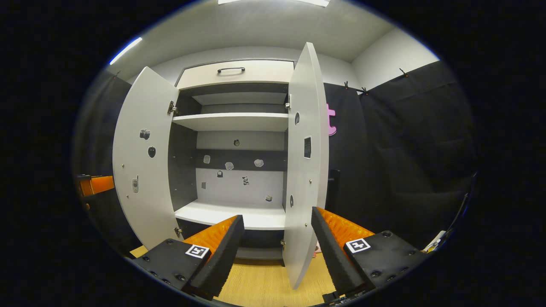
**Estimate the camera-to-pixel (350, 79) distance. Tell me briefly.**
The depth of pixel (350, 79) is 54.1 inches.

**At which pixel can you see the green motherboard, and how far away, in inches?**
I don't see the green motherboard anywhere in the frame.

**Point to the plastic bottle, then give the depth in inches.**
I can't answer that: there isn't a plastic bottle in the photo.

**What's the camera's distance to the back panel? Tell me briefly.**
Along the camera's viewing axis, the back panel is 31.1 inches out.

